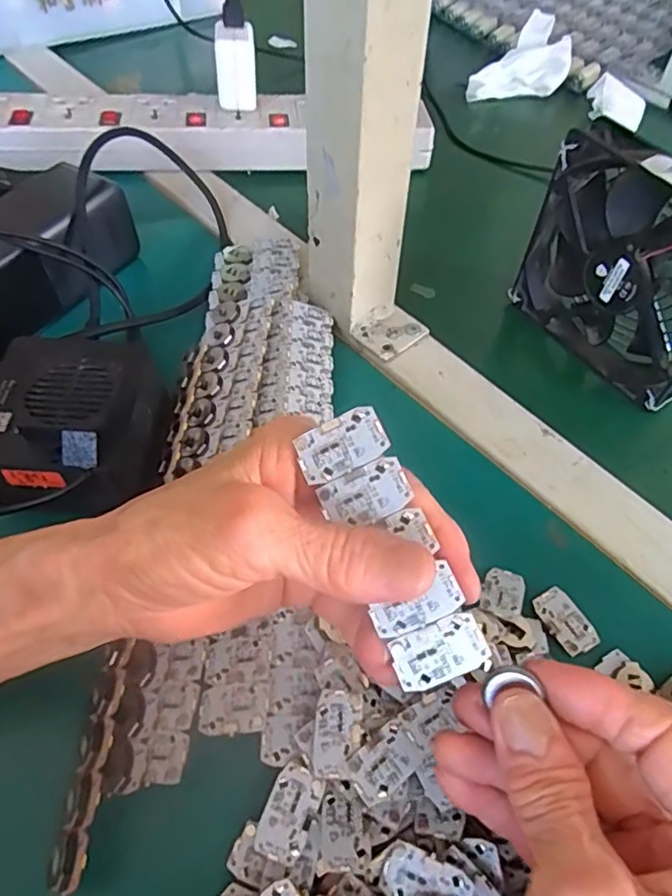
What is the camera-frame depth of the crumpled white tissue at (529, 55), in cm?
55.4
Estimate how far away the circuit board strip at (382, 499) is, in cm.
18.7
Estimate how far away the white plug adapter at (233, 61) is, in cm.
43.8
